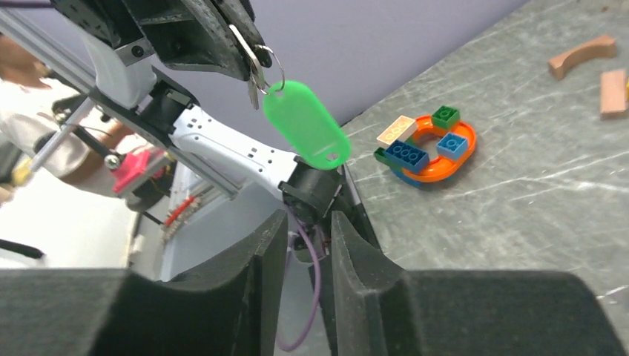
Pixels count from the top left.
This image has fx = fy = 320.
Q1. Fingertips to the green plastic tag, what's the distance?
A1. ~4.9 centimeters

